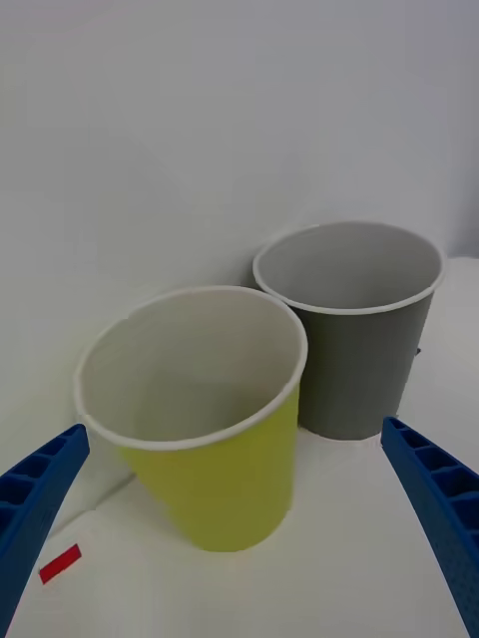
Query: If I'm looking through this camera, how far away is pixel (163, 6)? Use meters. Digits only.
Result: 0.323
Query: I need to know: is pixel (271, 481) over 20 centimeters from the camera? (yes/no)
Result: yes
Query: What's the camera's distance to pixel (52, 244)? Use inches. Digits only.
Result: 13.5
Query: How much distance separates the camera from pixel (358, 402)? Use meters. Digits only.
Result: 0.460
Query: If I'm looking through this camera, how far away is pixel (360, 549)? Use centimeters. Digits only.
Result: 40.7
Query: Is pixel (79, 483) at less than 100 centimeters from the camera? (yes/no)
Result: yes
